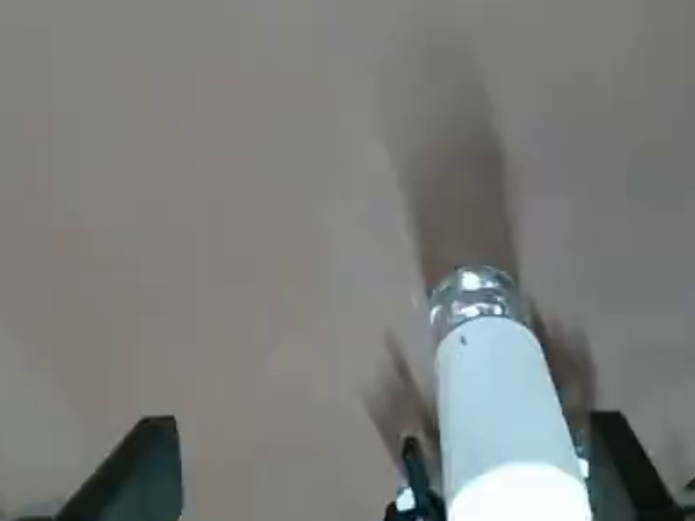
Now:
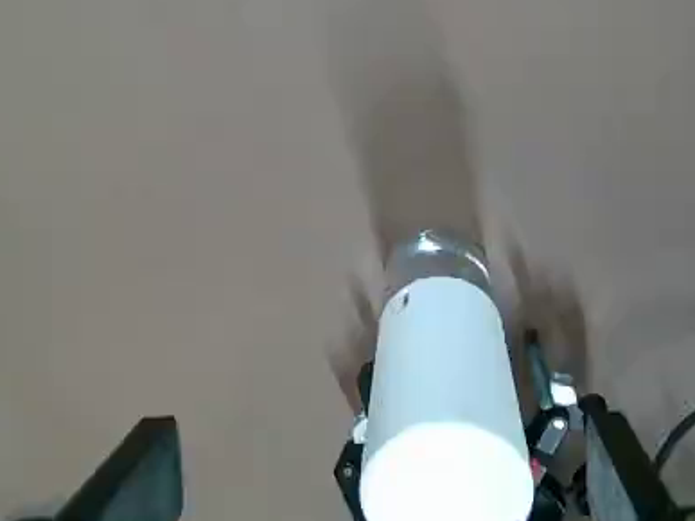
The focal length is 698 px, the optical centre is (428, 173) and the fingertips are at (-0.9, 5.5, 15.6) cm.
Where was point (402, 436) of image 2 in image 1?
[482, 478]
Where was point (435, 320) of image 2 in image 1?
[491, 360]
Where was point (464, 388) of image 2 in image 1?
[526, 430]
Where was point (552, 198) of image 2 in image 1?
[578, 245]
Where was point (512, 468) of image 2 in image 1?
[573, 502]
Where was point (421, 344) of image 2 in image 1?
[481, 384]
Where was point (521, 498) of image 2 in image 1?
out of view
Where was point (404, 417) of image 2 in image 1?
[481, 459]
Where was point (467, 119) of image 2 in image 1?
[506, 160]
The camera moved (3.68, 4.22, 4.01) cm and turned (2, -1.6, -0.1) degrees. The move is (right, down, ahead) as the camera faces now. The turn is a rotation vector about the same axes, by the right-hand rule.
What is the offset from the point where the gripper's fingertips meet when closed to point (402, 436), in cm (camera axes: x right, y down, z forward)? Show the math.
Match in image 1: (482, 478)
Lens distortion: small
Corrected for the turn = (482, 478) rotated by (-2, 1.6, 0.1) degrees = (502, 508)
Parallax in x = 502 - 402 = 100 px
Pixels from centre = 502 - 428 = 74 px
Depth = (focal length * move right - pixels from centre * move ahead) / parallax = (698 * 3.68 - 74 * 4.01) / 100 = (2568.64 - 296.74) / 100 = 2271.9 / 100 = 22.7 cm
Right of the camera = (x - centre x) * depth / focal length = (402 - 428) * 22.7 / 698 = -0.8 cm
Down from the camera = (y - centre y) * depth / focal length = (436 - 173) * 22.7 / 698 = 8.6 cm
Offset = (right, down, depth) - fingertips = (-0.8, 8.6, 22.7) - (-0.9, 5.5, 15.6) = (0.1, 3.1, 7.1) cm
Is that point where the fingertips would close? no
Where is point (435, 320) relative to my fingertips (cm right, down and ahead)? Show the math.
Match in image 1: (491, 360)
Lens distortion: small
Corrected for the turn = (491, 360) rotated by (-2, 1.6, 0.1) degrees = (511, 387)
Parallax in x = 511 - 435 = 76 px
Pixels from centre = 511 - 428 = 83 px
Depth = (focal length * move right - pixels from centre * move ahead) / parallax = (698 * 3.68 - 83 * 4.01) / 76 = (2568.64 - 332.83) / 76 = 2235.81 / 76 = 29.4 cm
Right of the camera = (x - centre x) * depth / focal length = (435 - 428) * 29.4 / 698 = 0.3 cm
Down from the camera = (y - centre y) * depth / focal length = (320 - 173) * 29.4 / 698 = 6.2 cm
Offset = (right, down, depth) - fingertips = (0.3, 6.2, 29.4) - (-0.9, 5.5, 15.6) = (1.2, 0.7, 13.8) cm
Is that point where the fingertips would close? no
